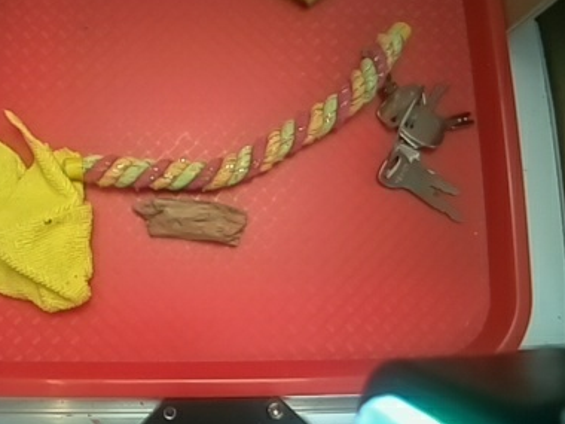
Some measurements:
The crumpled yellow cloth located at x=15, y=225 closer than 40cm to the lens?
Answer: Yes.
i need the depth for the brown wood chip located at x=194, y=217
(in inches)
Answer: 11.1in.
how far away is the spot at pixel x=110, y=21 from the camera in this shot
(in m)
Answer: 0.303m.
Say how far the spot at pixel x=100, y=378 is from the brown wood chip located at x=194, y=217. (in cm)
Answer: 10.6cm.
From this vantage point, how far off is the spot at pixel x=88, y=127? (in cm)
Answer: 28.8cm.
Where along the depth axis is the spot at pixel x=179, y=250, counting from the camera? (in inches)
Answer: 11.3in.
